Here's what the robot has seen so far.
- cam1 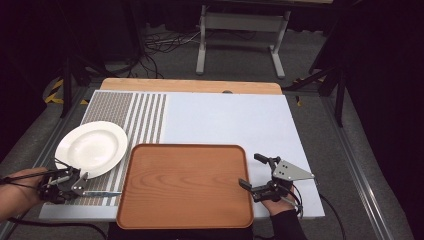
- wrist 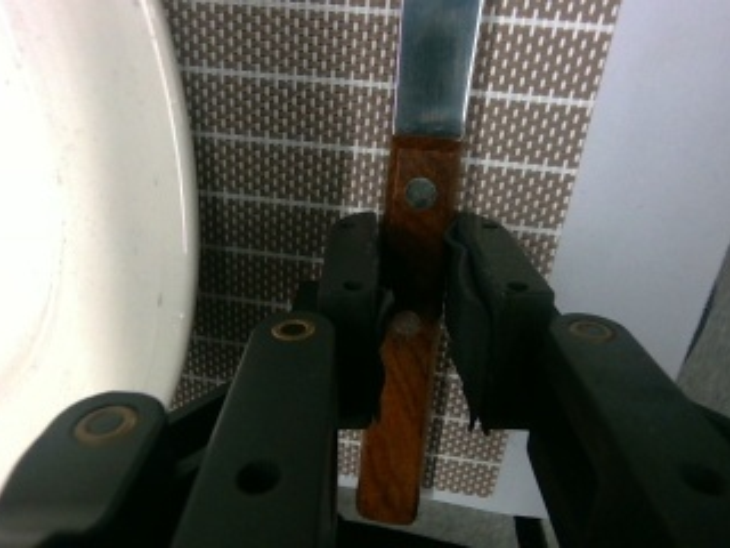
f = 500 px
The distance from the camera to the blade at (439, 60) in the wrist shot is 4 inches.
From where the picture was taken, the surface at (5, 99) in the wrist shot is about 4 inches away.
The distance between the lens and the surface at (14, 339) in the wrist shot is 5 inches.
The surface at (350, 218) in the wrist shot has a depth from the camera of 4 inches.
